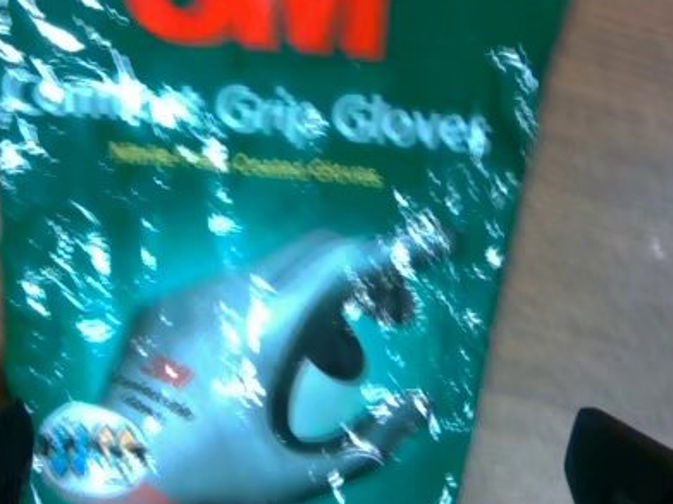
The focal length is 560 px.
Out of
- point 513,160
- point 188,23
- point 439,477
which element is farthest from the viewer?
point 439,477

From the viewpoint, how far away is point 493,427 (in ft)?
0.593

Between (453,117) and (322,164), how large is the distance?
3.3 centimetres

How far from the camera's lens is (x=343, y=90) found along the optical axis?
0.131 metres

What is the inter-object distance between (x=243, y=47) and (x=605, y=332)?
132 millimetres

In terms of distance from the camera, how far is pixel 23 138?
13.1 cm

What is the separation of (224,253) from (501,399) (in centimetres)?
9.8

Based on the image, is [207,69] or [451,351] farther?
[451,351]

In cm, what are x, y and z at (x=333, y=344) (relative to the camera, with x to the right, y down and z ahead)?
(-0.1, 2.5, 15.3)

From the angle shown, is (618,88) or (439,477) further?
(439,477)

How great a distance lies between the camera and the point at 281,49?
12.7cm

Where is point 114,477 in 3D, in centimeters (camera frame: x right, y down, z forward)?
(-6.6, 6.7, 16.4)

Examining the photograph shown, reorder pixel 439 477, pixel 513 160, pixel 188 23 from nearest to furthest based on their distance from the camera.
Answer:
pixel 188 23 → pixel 513 160 → pixel 439 477

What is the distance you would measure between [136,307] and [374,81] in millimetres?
85

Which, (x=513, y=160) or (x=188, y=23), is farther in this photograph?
(x=513, y=160)

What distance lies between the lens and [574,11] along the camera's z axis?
0.143 meters

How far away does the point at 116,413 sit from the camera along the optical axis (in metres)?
0.157

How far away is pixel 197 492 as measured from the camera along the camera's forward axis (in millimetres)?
168

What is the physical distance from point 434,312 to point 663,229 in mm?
70

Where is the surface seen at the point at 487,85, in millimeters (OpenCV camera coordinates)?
(36, -40, 135)

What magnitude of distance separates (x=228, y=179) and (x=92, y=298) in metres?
0.050

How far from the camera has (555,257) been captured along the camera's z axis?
6.45 inches

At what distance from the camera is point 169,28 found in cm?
12.4
